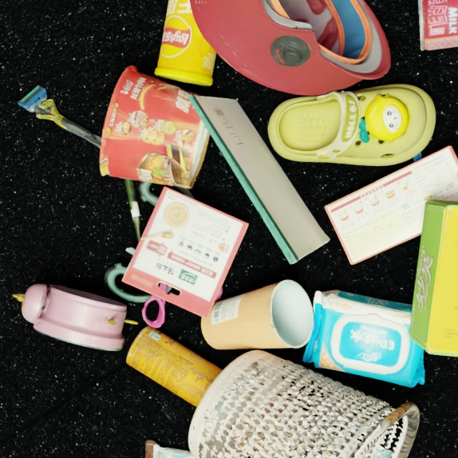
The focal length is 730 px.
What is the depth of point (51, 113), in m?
0.955
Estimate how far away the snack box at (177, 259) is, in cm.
89.1
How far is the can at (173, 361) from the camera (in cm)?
93.2
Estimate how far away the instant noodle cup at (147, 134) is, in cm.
87.4
